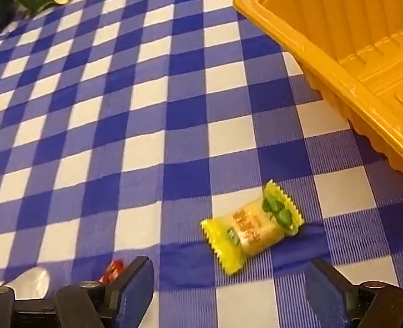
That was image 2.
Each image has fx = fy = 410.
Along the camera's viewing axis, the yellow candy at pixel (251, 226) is 0.199m out.
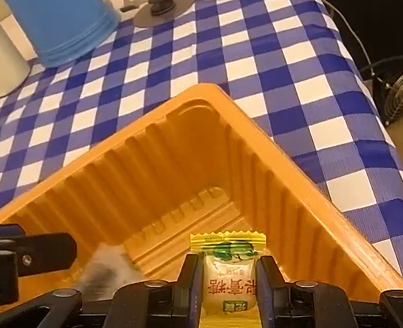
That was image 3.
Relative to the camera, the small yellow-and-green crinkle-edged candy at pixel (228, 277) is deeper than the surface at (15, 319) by 0.053m.
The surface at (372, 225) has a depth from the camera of 0.242m.
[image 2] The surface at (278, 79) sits 0.272m from the camera.
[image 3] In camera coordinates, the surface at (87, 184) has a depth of 0.274m.
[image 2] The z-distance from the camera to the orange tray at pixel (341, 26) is 0.250m.
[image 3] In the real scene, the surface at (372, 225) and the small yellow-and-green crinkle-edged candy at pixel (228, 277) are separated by 0.147m, point to point.
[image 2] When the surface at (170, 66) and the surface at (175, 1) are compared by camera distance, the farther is the surface at (175, 1).
